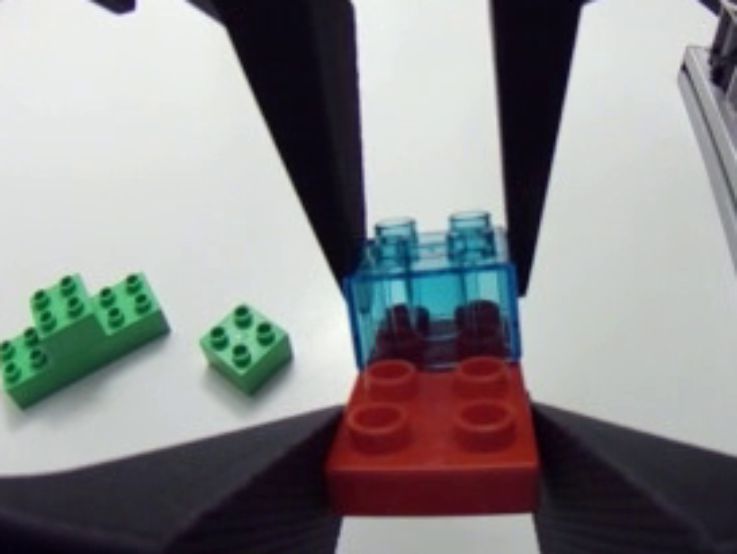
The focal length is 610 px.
1. Looking at the small green brick located at x=241, y=344, how wide is it? A rough figure will do.
Approximately 4 cm
2. Which is at less depth: the red brick located at x=438, y=433 or the small green brick located at x=241, y=344?
The red brick
3. what depth is the blue brick located at x=430, y=295 at
A rough figure will do.
Approximately 12 cm
